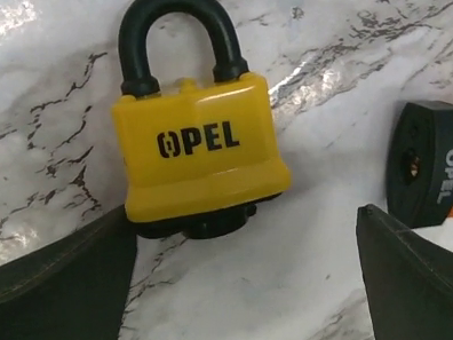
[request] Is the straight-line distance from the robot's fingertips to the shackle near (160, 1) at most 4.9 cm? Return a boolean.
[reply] false
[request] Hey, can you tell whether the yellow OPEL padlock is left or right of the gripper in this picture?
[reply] left
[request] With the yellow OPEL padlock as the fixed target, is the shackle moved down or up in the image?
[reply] down
